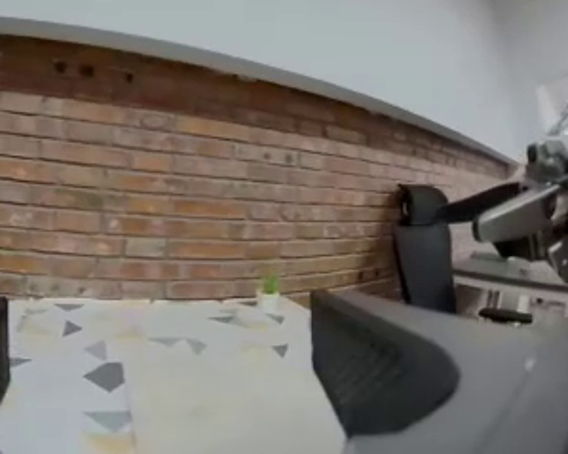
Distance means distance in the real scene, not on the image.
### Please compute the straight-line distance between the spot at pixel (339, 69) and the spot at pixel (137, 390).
97.8 cm.

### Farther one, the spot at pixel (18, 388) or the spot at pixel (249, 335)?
The spot at pixel (249, 335).

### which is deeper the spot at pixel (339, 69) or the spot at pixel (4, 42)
The spot at pixel (339, 69).

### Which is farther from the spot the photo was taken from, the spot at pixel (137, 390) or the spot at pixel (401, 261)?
The spot at pixel (401, 261).

